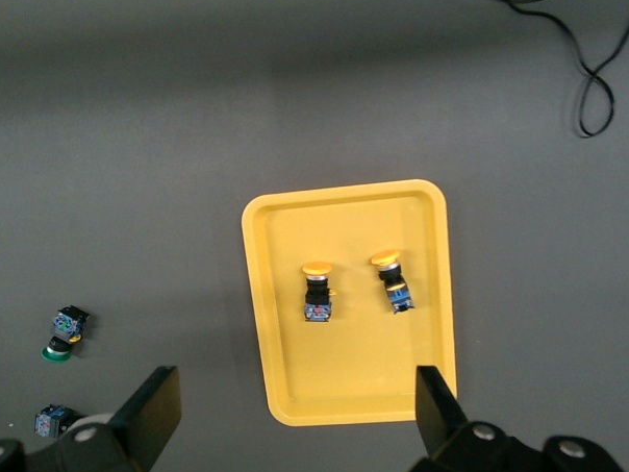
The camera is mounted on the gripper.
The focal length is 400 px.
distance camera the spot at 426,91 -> approx. 51.6 cm
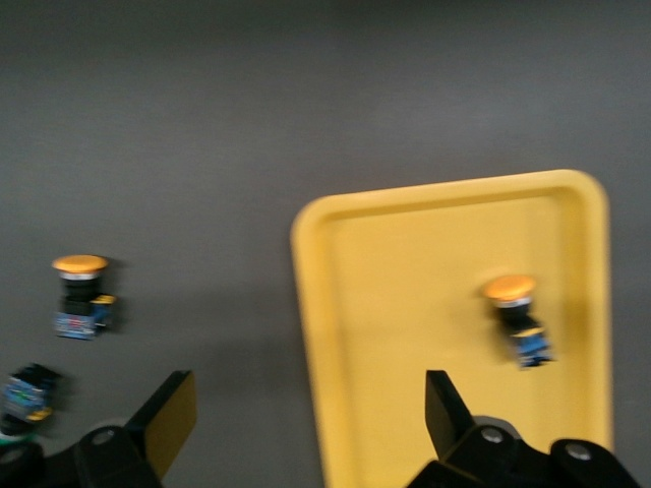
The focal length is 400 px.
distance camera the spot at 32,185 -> approx. 37.9 cm
